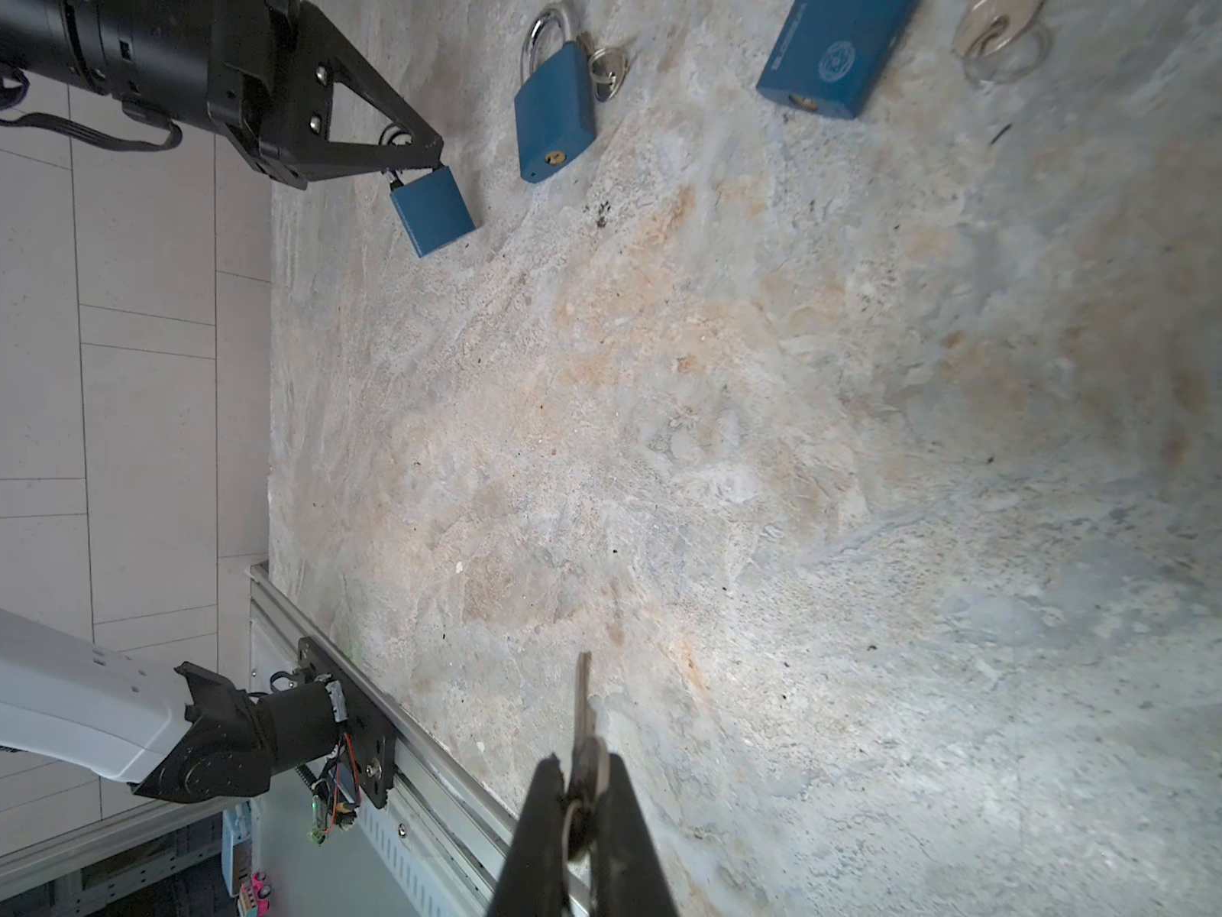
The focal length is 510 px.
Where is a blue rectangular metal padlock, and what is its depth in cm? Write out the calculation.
Position in the image: (428, 202)
Edges: (401, 221), (459, 194)
Apparent size = √((459 - 401)² + (221 - 194)²) = 64 px
Physical size ≈ 3.7 cm
Distance = focal length × physical size / apparent size = 510 × 3.7 / 64 = 29.5 cm
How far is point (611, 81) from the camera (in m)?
0.239
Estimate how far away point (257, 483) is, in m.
0.689
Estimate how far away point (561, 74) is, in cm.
24.2
